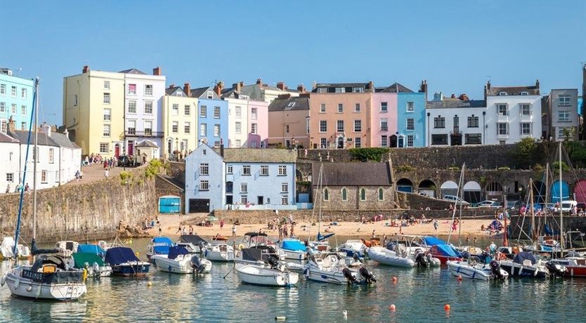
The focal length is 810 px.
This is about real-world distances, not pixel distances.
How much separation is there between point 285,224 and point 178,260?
26.2 metres

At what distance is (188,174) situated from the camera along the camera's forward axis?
75.3 m

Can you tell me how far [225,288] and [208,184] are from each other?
3474cm

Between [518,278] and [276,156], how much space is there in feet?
117

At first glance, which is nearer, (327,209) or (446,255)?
(446,255)

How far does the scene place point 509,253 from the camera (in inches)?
1928

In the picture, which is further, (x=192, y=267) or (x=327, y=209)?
(x=327, y=209)

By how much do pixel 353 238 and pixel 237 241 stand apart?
9.66 m

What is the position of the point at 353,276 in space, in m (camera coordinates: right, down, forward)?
(3.10, 5.86, 41.28)

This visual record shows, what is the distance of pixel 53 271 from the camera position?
35.8m

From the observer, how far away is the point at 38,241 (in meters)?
57.8

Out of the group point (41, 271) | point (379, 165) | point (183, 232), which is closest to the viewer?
point (41, 271)

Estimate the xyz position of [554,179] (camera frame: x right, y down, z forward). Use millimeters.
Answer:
(24178, 1660, 74938)

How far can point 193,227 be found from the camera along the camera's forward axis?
6969cm

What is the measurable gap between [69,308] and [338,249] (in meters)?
21.4

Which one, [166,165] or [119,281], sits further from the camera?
[166,165]

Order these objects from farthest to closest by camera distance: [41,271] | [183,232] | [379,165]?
[379,165] → [183,232] → [41,271]

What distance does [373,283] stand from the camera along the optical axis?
4212 cm

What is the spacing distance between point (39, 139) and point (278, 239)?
2057 cm

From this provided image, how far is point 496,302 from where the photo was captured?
3778 centimetres

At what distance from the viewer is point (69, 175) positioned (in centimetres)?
7012

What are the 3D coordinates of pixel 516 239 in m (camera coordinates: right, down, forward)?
(17.62, 6.17, 63.69)

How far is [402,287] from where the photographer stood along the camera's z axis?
1644 inches
